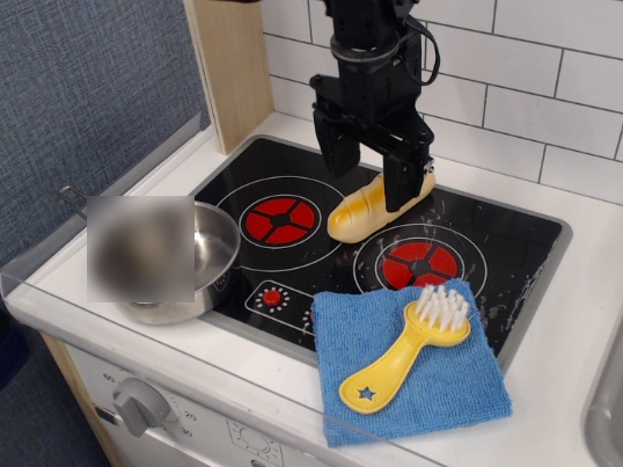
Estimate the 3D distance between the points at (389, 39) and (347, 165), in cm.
11.4
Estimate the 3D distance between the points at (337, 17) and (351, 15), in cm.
0.9
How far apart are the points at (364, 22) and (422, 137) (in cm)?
7.2
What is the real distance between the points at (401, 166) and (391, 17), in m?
0.09
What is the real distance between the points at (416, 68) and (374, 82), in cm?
3.6
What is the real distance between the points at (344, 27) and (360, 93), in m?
0.04
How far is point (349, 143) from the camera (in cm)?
48.9
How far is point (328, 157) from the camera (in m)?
0.48
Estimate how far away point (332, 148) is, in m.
0.48
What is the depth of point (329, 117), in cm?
46.5
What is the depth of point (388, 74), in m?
0.42
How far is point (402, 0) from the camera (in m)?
0.39
